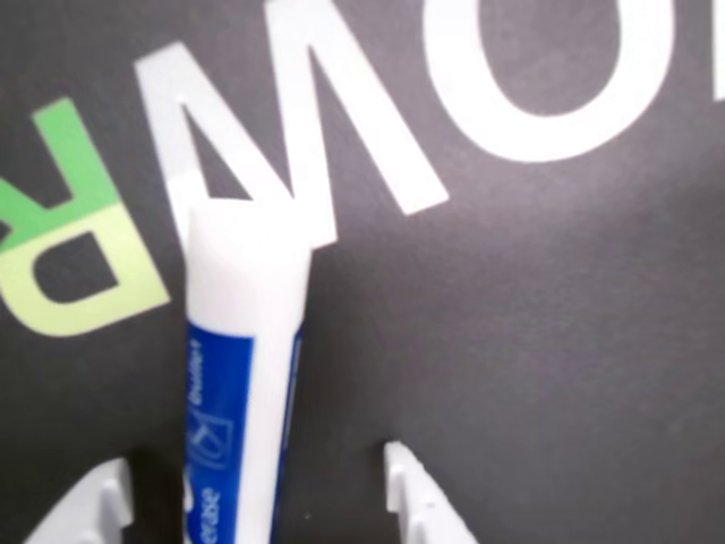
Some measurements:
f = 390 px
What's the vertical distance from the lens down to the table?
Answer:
about 0.071m
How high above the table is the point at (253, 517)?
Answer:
about 0.016m
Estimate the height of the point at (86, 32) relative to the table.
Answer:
about 0.000m
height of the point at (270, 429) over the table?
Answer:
about 0.016m
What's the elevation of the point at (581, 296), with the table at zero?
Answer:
about 0.000m
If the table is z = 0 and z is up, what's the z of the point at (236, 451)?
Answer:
about 0.018m
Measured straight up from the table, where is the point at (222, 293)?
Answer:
about 0.018m
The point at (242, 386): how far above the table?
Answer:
about 0.018m
